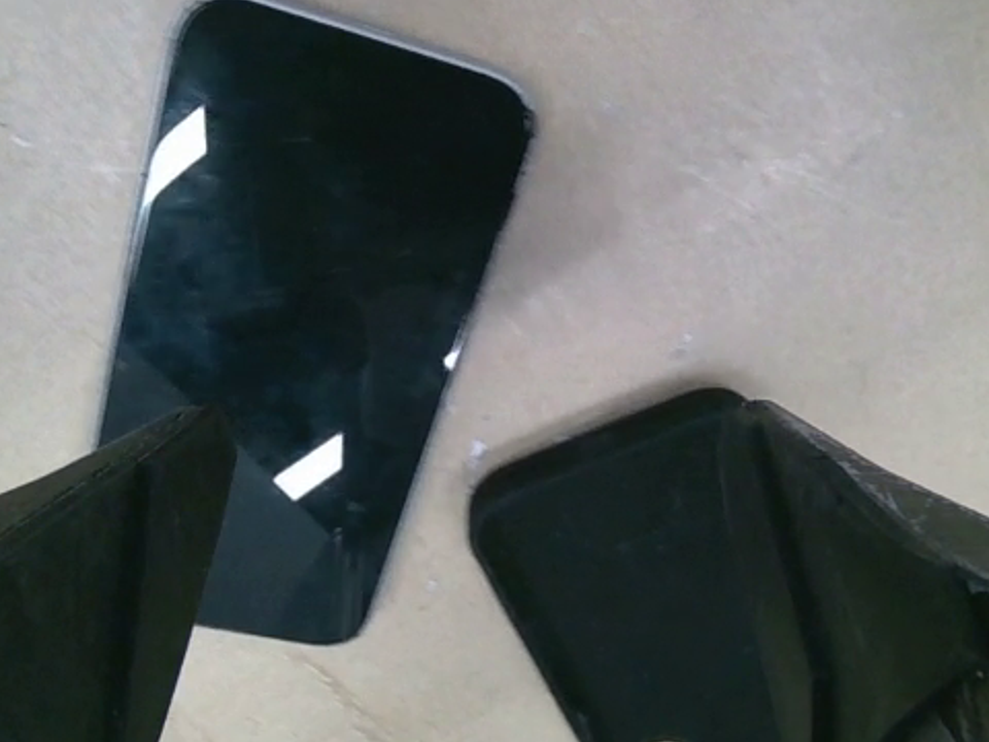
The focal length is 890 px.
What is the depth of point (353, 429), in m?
0.19
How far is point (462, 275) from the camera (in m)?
0.18
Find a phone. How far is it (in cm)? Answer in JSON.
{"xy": [345, 139], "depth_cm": 17.0}
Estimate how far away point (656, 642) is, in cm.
23.5
